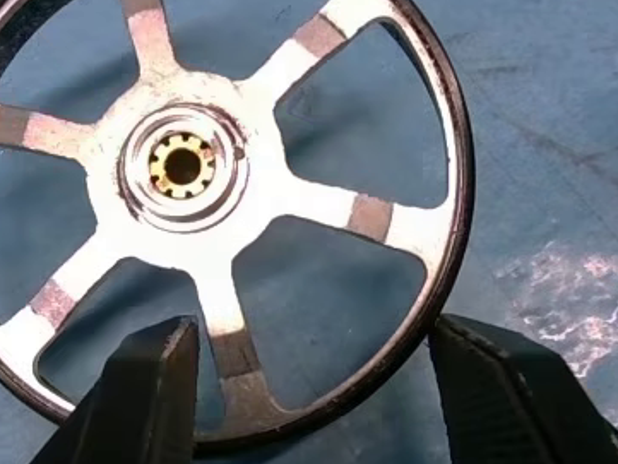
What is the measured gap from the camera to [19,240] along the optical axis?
13.0 cm

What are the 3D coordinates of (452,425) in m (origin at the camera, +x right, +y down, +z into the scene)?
(0.023, 0.031, 0.107)

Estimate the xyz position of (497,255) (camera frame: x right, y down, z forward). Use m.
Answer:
(0.036, 0.005, 0.130)

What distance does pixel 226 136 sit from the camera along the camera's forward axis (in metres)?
0.109

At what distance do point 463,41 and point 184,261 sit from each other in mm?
82

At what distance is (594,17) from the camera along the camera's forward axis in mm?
156

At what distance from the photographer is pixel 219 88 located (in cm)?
10.9

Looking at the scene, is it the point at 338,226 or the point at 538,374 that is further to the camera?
the point at 338,226

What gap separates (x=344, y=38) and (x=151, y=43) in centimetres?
3.2

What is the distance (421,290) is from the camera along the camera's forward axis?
0.118 meters

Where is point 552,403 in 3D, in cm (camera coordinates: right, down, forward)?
(2.7, 1.9, 7.4)

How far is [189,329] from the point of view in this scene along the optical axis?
106 mm

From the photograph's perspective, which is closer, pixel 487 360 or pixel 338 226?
pixel 487 360

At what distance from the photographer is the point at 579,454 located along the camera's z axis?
0.222ft

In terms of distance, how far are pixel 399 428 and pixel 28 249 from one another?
7.8 cm

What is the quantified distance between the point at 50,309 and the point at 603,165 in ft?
0.360

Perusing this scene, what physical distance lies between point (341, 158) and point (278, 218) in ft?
0.063

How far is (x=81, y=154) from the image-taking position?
10.7 centimetres

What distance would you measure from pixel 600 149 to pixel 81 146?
0.333 feet

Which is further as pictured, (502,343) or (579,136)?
(579,136)

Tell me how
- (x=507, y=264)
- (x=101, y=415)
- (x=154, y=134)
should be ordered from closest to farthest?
(x=101, y=415) < (x=154, y=134) < (x=507, y=264)

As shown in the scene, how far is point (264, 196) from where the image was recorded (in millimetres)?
114

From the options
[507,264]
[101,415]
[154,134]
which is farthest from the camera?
[507,264]
